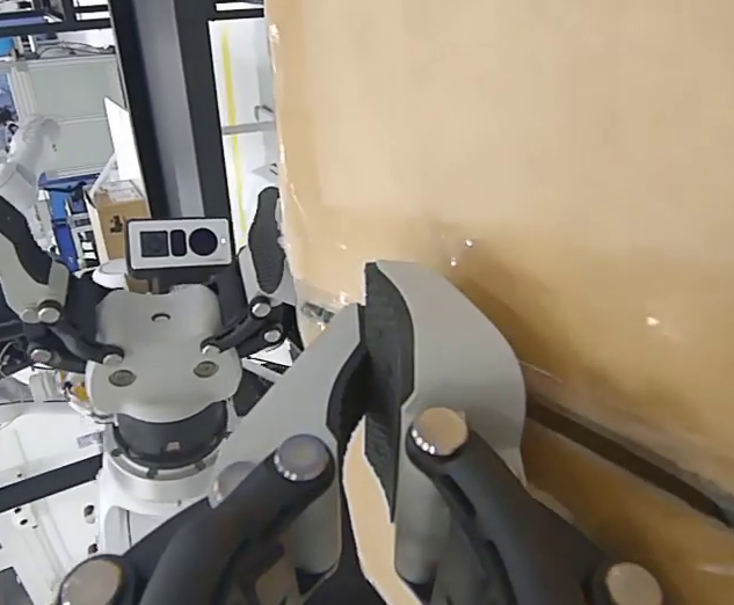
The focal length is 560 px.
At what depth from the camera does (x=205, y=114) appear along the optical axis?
0.492 metres

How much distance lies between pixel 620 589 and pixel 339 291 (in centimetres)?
10.8

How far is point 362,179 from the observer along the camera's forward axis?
13.4 cm

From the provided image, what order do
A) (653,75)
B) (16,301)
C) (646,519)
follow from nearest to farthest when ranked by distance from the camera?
(653,75) → (646,519) → (16,301)

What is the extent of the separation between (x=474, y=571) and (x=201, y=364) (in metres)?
0.226

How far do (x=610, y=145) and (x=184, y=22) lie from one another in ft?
1.532

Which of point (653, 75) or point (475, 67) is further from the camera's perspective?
point (475, 67)

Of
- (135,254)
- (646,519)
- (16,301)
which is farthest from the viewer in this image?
(135,254)

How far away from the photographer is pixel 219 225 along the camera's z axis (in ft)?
1.141

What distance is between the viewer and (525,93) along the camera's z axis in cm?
8.6

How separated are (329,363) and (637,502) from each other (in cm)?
5.7

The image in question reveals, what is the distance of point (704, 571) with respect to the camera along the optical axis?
8.1 cm

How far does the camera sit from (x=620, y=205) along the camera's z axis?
0.252 ft

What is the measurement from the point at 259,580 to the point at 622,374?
6.0cm

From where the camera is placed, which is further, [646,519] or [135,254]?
[135,254]

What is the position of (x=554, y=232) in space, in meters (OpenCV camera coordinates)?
(0.030, -0.010, 0.089)

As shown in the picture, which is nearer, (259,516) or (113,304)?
(259,516)

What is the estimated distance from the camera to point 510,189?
95 millimetres

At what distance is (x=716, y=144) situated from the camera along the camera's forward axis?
0.063 meters

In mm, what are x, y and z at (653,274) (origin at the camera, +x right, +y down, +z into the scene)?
(39, -3, 75)

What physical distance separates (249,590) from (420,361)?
0.132 ft

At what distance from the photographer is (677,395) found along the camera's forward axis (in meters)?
0.078

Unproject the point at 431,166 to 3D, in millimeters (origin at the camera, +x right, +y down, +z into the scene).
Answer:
(12, -25, 111)
